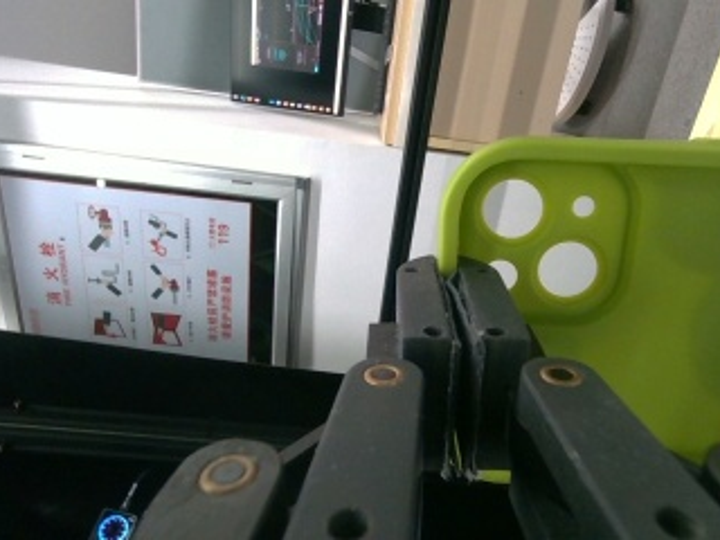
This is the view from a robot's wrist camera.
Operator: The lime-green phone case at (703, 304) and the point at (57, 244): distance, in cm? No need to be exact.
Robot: 147
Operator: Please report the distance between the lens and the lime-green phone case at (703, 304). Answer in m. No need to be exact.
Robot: 0.11
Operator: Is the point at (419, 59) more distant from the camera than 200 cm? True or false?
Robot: False.
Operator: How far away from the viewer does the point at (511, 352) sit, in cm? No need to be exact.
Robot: 8
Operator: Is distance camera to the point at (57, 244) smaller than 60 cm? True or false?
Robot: False.
